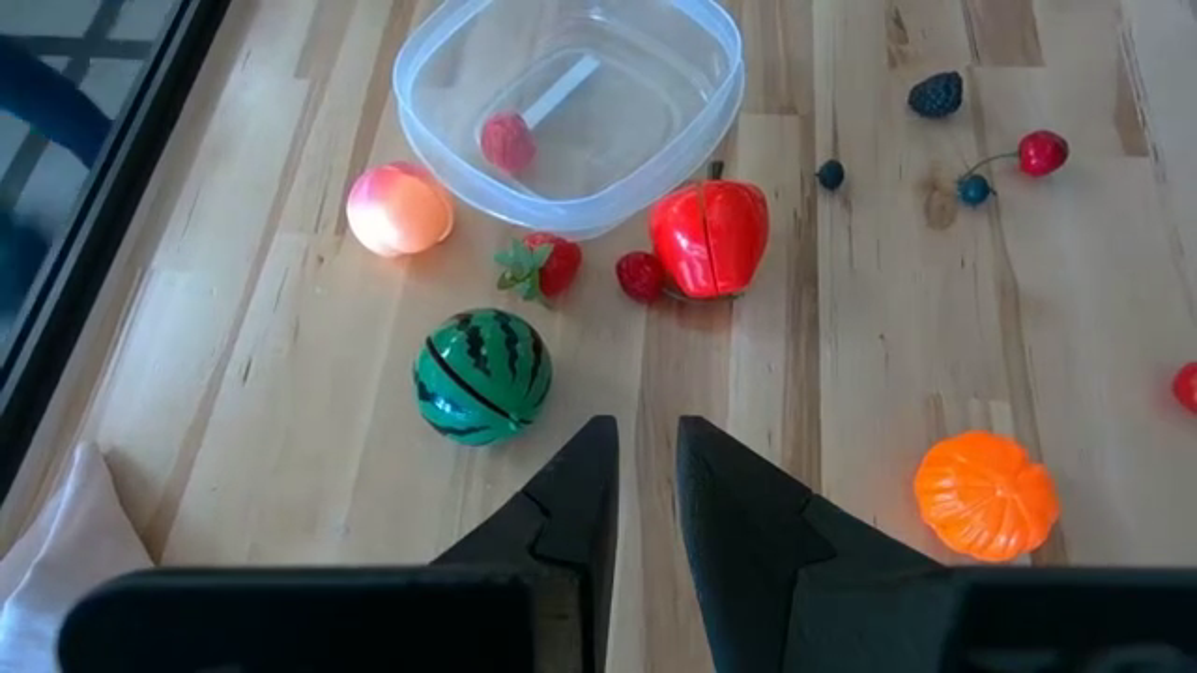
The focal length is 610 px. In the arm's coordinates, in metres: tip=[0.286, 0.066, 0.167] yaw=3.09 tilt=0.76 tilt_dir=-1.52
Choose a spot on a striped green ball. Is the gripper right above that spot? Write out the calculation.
Striped green ball: pixel (483, 365)
Where the gripper would land: (666, 542)
Offset right in the picture ≈ -0.071 m
Offset up in the picture ≈ 0.064 m
Picture right, in the arm's axes = (cos(yaw), sin(yaw)) = (cos(3.09), sin(3.09)) = (-0.999, 0.052)
Picture up, in the arm's axes = (-sin(yaw), cos(yaw)) = (-0.052, -0.999)
Move = offset right × picture right + offset up × picture up = -0.071 × (-0.999, 0.052) + 0.064 × (-0.052, -0.999) = (0.068, -0.068) m
Target = tip + move = (0.286, 0.066) + (0.068, -0.068) = (0.354, -0.002) m
Length of the move = √(0.068² + (-0.068)²) = 0.096 m
Lined up (within 0.02 m)? 0.096 ≥ 0.02, so no
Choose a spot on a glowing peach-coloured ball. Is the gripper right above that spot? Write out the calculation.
Glowing peach-coloured ball: pixel (401, 204)
Where the gripper would land: (666, 542)
Offset right in the picture ≈ -0.128 m
Offset up in the picture ≈ 0.162 m
Picture right, in the arm's axes = (cos(yaw), sin(yaw)) = (cos(3.09), sin(3.09)) = (-0.999, 0.052)
Picture up, in the arm's axes = (-sin(yaw), cos(yaw)) = (-0.052, -0.999)
Move = offset right × picture right + offset up × picture up = -0.128 × (-0.999, 0.052) + 0.162 × (-0.052, -0.999) = (0.119, -0.168) m
Target = tip + move = (0.286, 0.066) + (0.119, -0.168) = (0.405, -0.102) m
Length of the move = √(0.119² + (-0.168)²) = 0.206 m
Lined up (within 0.02 m)? 0.206 ≥ 0.02, so no
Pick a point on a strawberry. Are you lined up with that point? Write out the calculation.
Strawberry: pixel (543, 258)
Where the gripper would land: (666, 542)
Offset right in the picture ≈ -0.055 m
Offset up in the picture ≈ 0.132 m
Picture right, in the arm's axes = (cos(yaw), sin(yaw)) = (cos(3.09), sin(3.09)) = (-0.999, 0.052)
Picture up, in the arm's axes = (-sin(yaw), cos(yaw)) = (-0.052, -0.999)
Move = offset right × picture right + offset up × picture up = -0.055 × (-0.999, 0.052) + 0.132 × (-0.052, -0.999) = (0.048, -0.135) m
Target = tip + move = (0.286, 0.066) + (0.048, -0.135) = (0.334, -0.069) m
Length of the move = √(0.048² + (-0.135)²) = 0.143 m
Lined up (within 0.02 m)? 0.143 ≥ 0.02, so no
